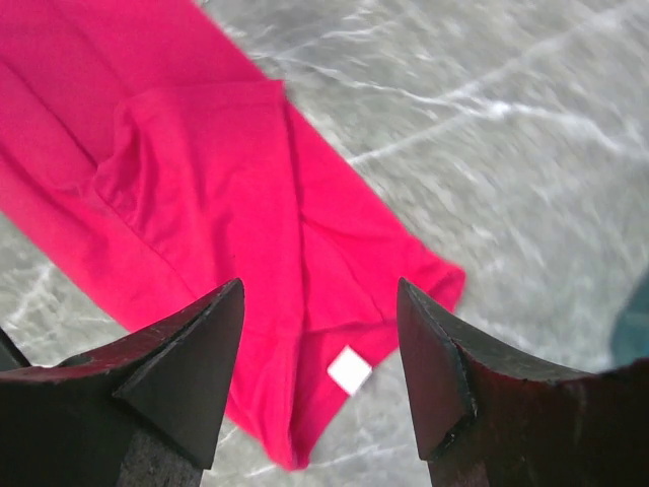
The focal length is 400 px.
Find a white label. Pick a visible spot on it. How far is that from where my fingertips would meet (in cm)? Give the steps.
Where the fingertips would meet: at (318, 291), depth ≈ 14.9 cm
White label: at (350, 370), depth ≈ 30.8 cm
Ahead = object depth - fingertip depth = 30.8 - 14.9 = 15.9 cm
Right of the fingertips ≈ 1.9 cm
Down from the fingertips ≈ 8.2 cm
Distance = √(ahead² + right² + down²) = √(15.9² + 1.9² + 8.2²) = 18.0 cm
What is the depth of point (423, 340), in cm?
10.4
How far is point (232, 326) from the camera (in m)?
0.13
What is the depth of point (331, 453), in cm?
32.3
